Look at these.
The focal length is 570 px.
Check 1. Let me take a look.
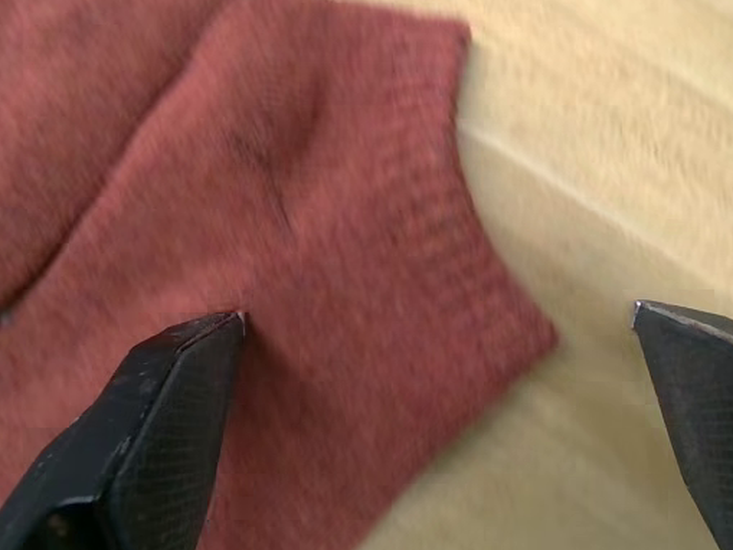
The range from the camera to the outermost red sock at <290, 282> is ten centimetres.
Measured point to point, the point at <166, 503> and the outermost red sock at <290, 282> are four centimetres apart.
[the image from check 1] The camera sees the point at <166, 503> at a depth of seven centimetres.
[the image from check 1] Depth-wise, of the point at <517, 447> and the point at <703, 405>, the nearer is the point at <703, 405>.
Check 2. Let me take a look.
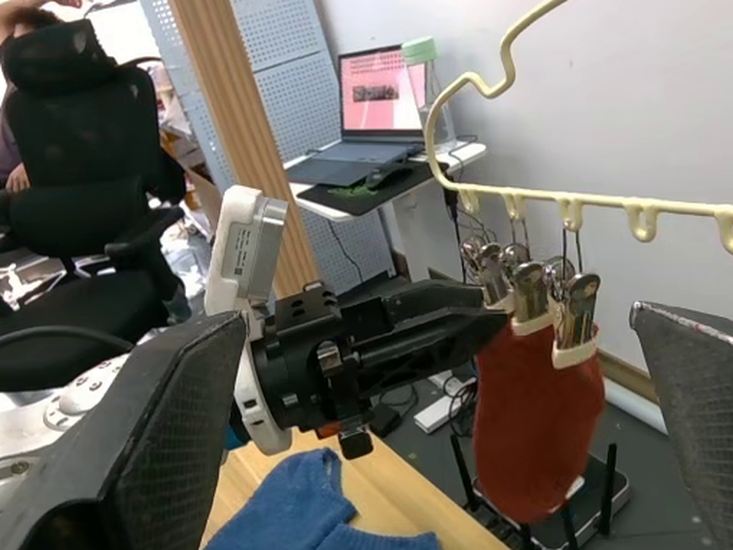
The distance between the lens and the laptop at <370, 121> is one hundred forty-five centimetres.
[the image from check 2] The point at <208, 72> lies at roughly forty-eight centimetres from the camera.
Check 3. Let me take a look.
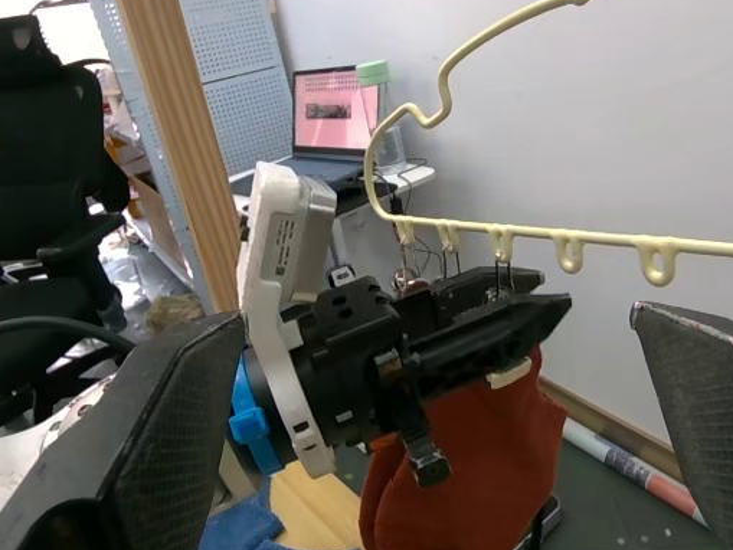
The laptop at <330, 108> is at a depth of one hundred forty-one centimetres.
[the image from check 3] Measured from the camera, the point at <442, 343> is twenty-two centimetres away.
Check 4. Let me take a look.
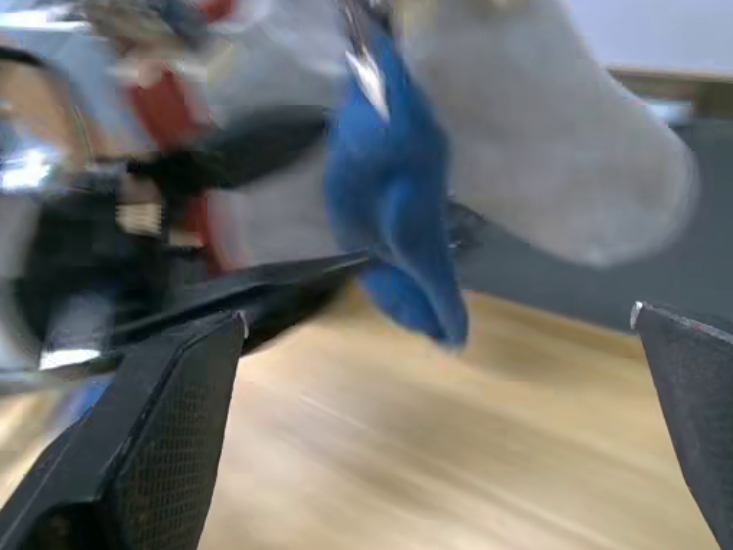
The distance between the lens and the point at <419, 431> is thirty-five centimetres.
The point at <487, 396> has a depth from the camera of thirty-four centimetres.
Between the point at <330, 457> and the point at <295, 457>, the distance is three centimetres.
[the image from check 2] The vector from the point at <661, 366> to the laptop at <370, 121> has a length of one hundred forty-one centimetres.
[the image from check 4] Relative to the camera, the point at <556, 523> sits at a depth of twenty-nine centimetres.
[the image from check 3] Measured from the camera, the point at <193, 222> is fifty-one centimetres away.
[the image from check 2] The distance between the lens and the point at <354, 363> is twenty-four centimetres.
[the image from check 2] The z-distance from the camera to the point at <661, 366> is ten centimetres.
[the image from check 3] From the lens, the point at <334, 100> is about one hundred forty centimetres away.
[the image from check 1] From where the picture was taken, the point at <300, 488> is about ten centimetres away.
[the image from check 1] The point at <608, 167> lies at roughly eleven centimetres from the camera.
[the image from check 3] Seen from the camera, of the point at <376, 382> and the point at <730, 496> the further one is the point at <376, 382>.
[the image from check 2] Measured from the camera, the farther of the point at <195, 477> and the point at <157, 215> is the point at <157, 215>.
